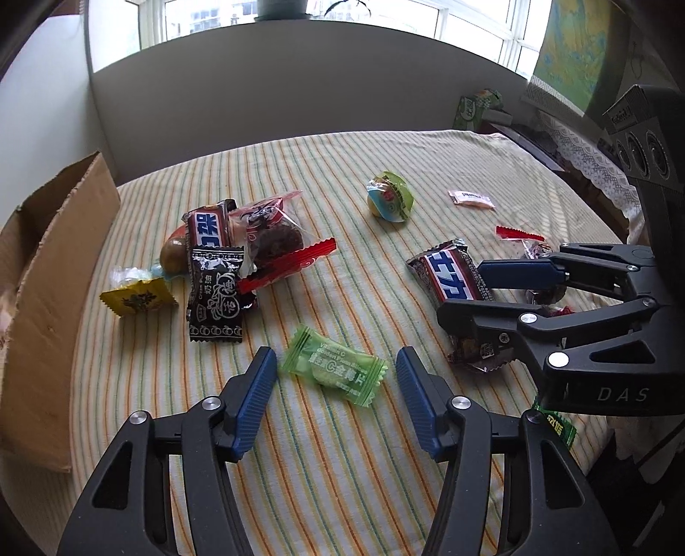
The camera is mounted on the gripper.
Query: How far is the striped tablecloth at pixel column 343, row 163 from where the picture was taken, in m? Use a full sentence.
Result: From the viewpoint of this photo, the striped tablecloth at pixel column 343, row 163 is 0.238 metres away.
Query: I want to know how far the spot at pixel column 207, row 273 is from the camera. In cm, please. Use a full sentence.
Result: The distance from the camera to the spot at pixel column 207, row 273 is 12.1 centimetres.
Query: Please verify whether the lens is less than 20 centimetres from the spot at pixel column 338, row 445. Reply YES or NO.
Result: YES
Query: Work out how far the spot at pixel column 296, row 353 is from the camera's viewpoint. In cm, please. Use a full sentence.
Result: In camera coordinates, the spot at pixel column 296, row 353 has a depth of 11.9 centimetres.
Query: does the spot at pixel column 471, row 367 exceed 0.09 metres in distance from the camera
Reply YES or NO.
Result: YES
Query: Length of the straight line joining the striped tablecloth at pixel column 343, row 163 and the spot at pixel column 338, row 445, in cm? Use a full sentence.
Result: The distance of the striped tablecloth at pixel column 343, row 163 from the spot at pixel column 338, row 445 is about 23.4 centimetres.
